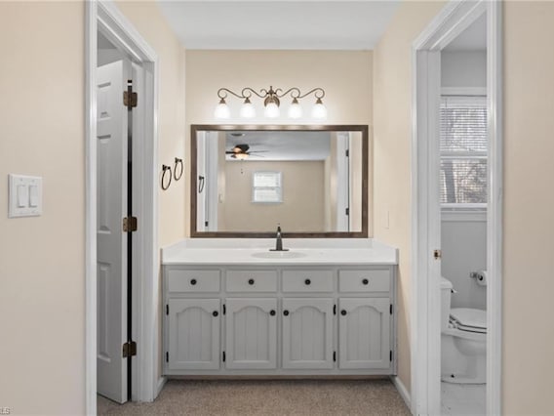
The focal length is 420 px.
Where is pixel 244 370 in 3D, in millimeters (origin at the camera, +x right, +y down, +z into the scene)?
(-206, 1026, 2638)

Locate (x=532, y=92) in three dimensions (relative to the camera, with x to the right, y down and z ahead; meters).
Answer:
(0.76, -0.34, 1.23)

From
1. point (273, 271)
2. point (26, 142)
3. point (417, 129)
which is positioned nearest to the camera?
point (26, 142)

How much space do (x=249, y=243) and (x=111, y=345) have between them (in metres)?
1.20

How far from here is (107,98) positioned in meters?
2.46

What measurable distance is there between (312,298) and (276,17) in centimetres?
178

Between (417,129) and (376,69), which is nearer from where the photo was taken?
(417,129)

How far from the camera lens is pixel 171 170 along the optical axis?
9.13 feet

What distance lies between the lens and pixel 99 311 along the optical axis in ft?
8.00

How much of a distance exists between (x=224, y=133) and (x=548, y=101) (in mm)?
2381

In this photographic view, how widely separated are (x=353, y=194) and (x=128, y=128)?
5.51ft

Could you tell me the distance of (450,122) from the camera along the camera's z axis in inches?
127

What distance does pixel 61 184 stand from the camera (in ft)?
4.43

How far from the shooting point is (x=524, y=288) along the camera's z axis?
4.16 ft

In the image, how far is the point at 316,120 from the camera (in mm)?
3199

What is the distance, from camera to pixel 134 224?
2.41 metres

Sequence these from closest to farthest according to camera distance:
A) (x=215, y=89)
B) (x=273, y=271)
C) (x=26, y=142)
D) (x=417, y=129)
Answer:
(x=26, y=142)
(x=417, y=129)
(x=273, y=271)
(x=215, y=89)

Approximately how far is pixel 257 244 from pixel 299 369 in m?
0.97

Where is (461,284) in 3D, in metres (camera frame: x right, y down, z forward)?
(1.45, 0.60, 3.27)

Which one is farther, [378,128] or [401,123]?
[378,128]

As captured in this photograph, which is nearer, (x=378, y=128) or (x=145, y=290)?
(x=145, y=290)

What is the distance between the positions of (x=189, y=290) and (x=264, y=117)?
1.42 metres

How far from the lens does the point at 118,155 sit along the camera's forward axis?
7.80 ft
